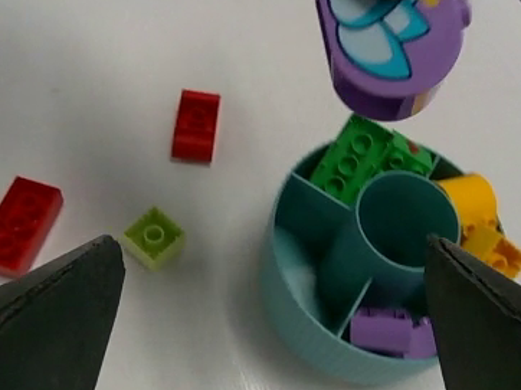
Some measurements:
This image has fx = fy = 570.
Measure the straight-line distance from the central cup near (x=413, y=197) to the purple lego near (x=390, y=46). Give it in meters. 0.187 m
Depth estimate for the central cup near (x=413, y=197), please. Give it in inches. 13.5 in
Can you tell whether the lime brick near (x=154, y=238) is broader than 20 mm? yes
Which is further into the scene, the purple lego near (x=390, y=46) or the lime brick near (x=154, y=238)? the lime brick
